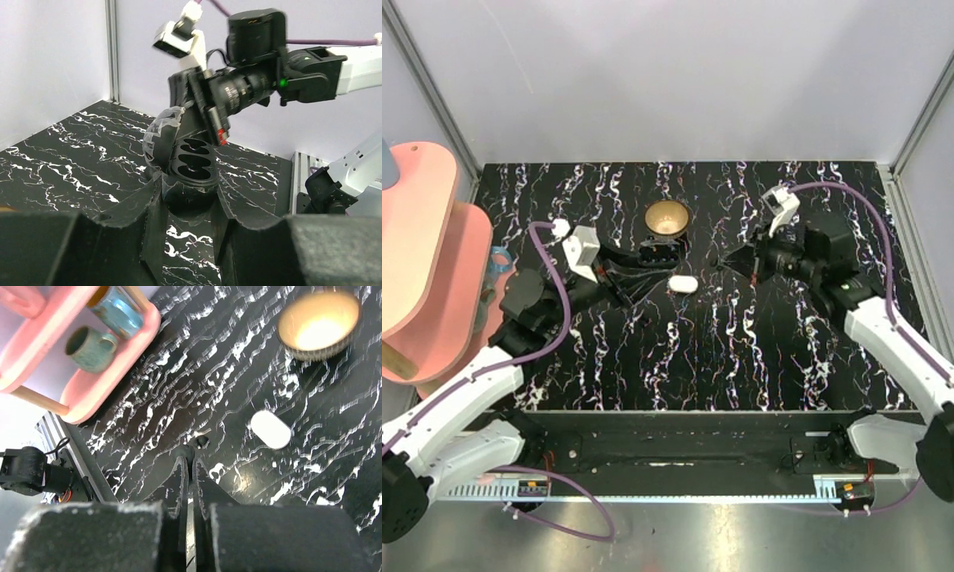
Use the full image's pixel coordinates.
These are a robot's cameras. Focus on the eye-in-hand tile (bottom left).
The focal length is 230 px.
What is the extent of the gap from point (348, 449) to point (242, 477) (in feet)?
0.50

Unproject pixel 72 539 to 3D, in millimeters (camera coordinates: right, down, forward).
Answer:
(-16, 15, 31)

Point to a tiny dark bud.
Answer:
(192, 454)

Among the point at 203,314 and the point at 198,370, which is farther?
the point at 203,314

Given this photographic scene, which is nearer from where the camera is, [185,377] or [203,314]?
[185,377]

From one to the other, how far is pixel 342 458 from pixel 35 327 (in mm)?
631

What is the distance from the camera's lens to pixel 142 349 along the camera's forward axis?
58.5 centimetres

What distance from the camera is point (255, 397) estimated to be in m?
0.41

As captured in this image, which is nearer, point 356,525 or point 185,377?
point 356,525

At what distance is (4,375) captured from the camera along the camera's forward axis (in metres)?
0.49

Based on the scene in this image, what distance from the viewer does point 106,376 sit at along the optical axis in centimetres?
60.0

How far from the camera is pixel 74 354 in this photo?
0.55m

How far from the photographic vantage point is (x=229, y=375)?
45.2 cm

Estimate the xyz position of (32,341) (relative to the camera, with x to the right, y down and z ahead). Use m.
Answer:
(-0.336, -0.188, 0.483)

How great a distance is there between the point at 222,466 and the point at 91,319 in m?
0.55

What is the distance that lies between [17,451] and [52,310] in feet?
0.99

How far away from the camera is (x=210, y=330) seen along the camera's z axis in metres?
0.52

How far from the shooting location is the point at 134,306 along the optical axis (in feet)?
1.77
